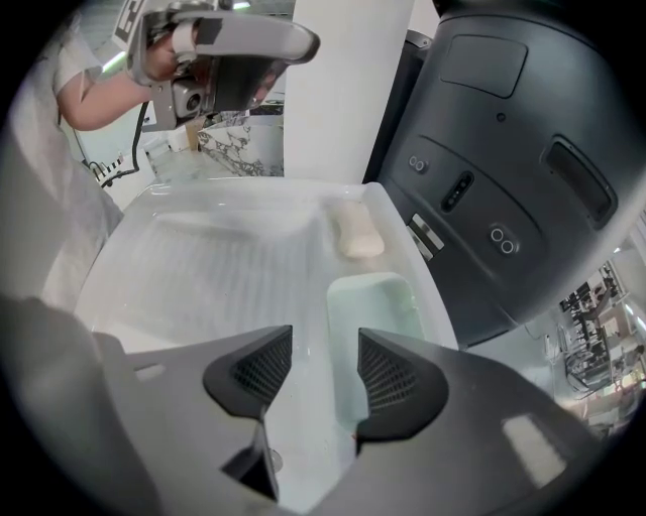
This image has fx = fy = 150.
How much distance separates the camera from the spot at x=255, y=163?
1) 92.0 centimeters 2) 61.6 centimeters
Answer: 2
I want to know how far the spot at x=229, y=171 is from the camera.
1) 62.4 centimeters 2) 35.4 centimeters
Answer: 1
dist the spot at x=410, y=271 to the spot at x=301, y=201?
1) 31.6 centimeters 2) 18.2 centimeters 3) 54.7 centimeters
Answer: 2
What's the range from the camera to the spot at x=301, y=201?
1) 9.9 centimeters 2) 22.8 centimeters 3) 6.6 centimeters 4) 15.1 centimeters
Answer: 2
